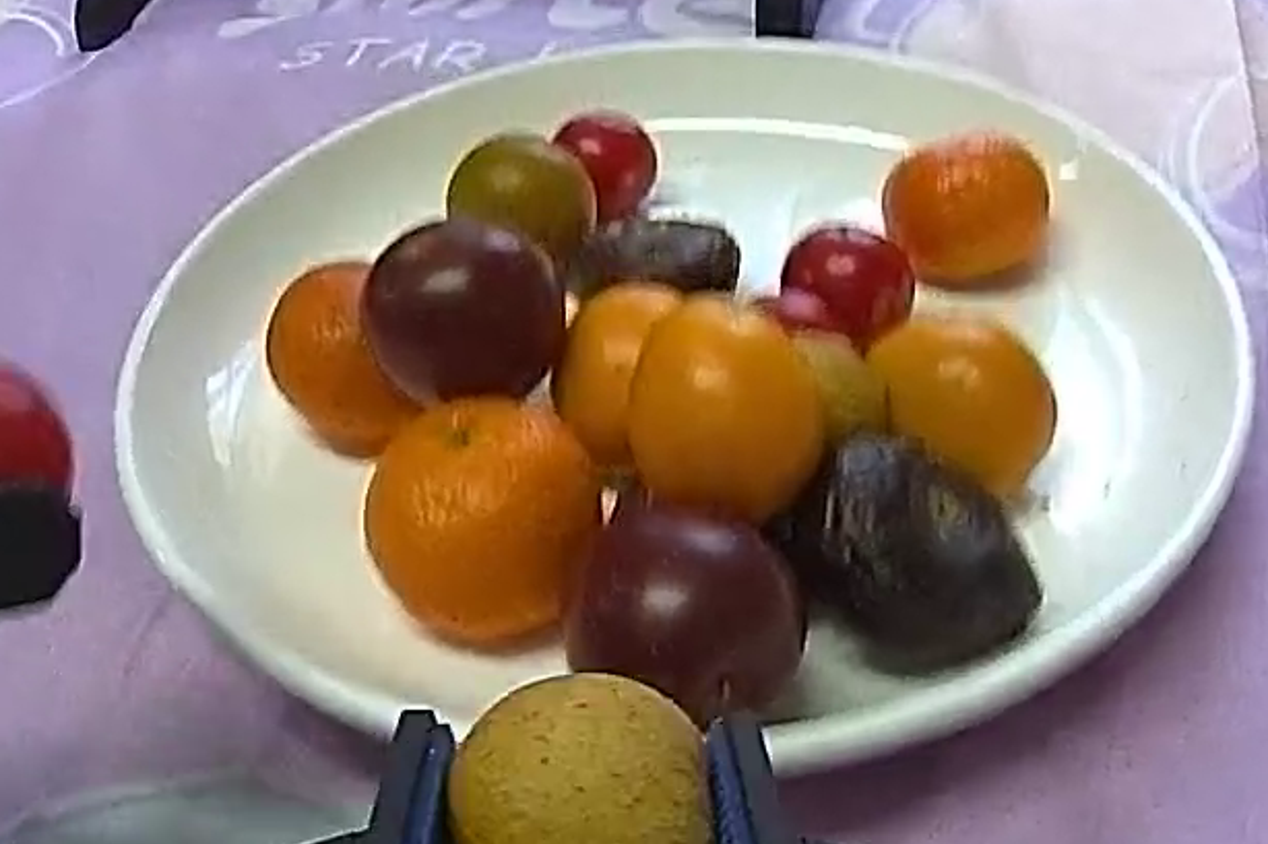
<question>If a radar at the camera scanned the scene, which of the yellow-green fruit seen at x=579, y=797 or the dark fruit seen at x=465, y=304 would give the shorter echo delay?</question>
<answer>the yellow-green fruit</answer>
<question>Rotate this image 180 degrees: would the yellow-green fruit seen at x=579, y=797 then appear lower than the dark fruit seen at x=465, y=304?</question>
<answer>no</answer>
